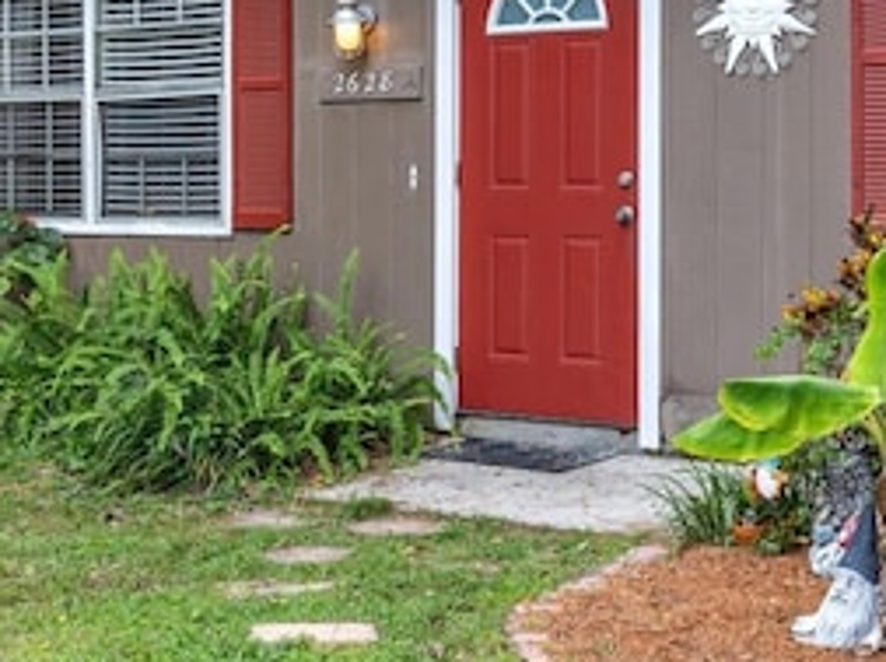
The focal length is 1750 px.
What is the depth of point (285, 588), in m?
5.184
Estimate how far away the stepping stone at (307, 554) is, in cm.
562.5
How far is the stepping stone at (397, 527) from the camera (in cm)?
604.3
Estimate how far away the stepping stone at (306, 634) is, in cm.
459.4
